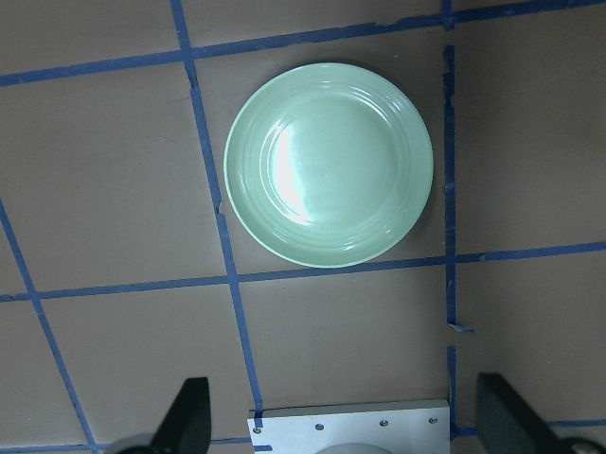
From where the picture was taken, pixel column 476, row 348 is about 51.5 centimeters away.
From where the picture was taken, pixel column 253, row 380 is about 55.0 centimeters away.
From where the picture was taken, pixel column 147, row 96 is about 42.7 centimeters away.
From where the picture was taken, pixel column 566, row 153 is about 42.7 centimeters away.
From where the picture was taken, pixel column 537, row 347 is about 51.0 centimeters away.
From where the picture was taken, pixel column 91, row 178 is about 46.1 centimeters away.
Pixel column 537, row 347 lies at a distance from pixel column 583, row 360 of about 6.0 centimeters.
